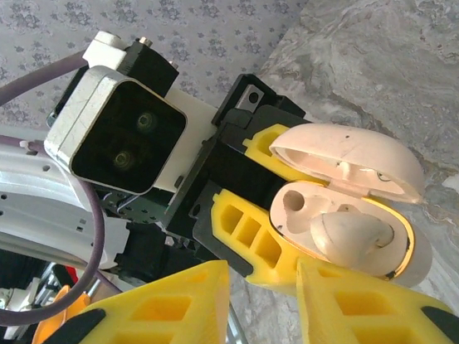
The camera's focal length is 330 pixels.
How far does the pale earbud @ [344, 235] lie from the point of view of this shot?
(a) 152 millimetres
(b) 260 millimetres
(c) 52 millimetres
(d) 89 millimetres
d
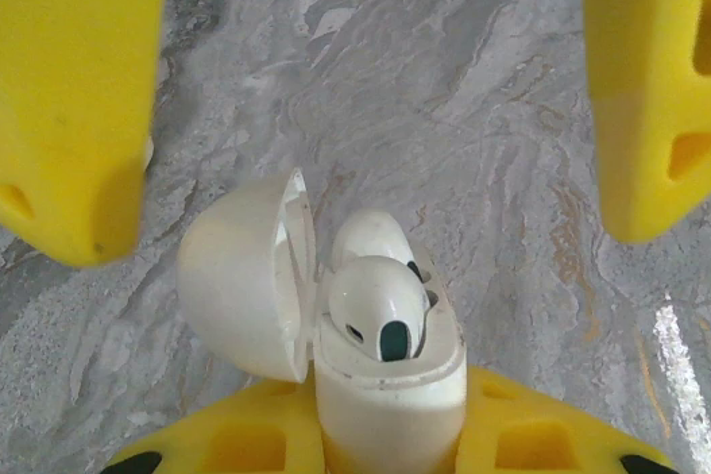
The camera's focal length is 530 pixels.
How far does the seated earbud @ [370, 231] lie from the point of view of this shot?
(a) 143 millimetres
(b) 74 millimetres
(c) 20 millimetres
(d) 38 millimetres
b
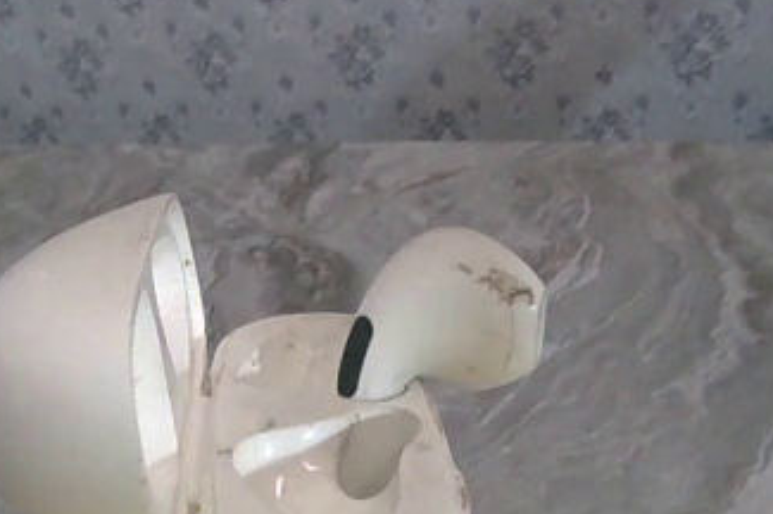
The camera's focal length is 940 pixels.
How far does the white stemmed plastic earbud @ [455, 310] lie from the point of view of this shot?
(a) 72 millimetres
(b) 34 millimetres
a
